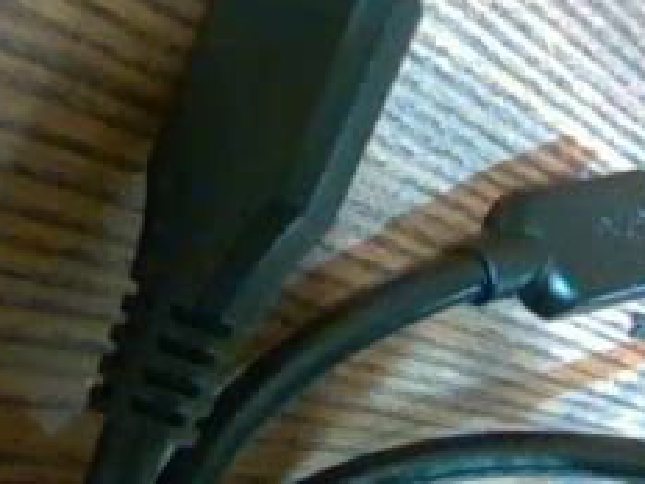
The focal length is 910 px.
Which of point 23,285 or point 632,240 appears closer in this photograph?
point 23,285

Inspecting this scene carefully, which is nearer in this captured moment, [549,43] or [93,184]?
[93,184]

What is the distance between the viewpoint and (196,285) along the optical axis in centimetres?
7.0

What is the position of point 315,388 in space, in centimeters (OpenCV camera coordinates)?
(-0.1, 1.7, 10.6)

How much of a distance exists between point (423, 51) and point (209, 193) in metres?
0.036

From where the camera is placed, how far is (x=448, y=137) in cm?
10.6

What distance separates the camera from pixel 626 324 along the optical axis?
15.4 centimetres

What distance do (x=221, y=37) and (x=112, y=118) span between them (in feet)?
0.036

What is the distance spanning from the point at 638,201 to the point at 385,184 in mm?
36

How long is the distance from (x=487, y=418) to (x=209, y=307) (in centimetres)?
7.6

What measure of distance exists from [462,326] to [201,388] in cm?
5.6

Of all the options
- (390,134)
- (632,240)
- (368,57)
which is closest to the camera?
(368,57)

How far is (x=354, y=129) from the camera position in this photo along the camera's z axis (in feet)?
0.234

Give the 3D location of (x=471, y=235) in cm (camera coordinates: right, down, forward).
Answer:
(1.7, -0.1, 11.5)

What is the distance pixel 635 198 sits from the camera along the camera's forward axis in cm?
12.0

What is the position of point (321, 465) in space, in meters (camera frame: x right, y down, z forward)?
(0.000, 0.028, 0.114)

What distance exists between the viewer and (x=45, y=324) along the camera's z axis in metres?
0.077

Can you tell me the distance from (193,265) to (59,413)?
23 millimetres

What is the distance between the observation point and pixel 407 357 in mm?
116

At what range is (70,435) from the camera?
84 millimetres

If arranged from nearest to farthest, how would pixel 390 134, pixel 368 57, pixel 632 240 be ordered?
1. pixel 368 57
2. pixel 390 134
3. pixel 632 240

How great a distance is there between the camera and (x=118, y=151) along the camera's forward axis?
0.076 meters

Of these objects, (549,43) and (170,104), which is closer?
(170,104)
